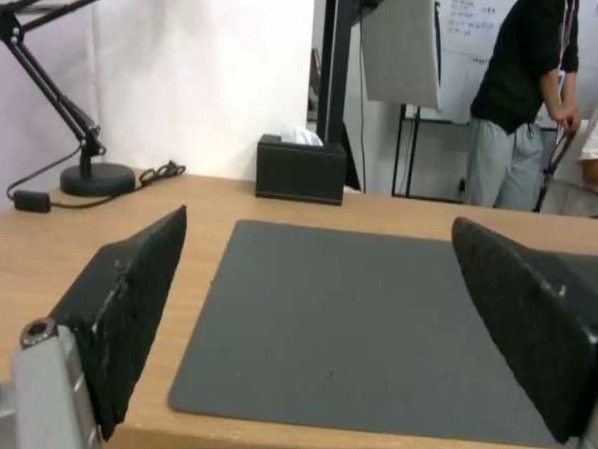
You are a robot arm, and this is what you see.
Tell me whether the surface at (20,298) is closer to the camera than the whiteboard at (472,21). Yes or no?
Yes.
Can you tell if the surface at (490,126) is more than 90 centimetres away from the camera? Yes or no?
Yes.
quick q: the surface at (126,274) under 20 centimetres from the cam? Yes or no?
Yes.
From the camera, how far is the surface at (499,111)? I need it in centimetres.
201.8 centimetres.
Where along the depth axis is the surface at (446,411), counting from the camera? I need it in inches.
12.3 inches.
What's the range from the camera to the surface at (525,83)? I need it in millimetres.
1979 millimetres.
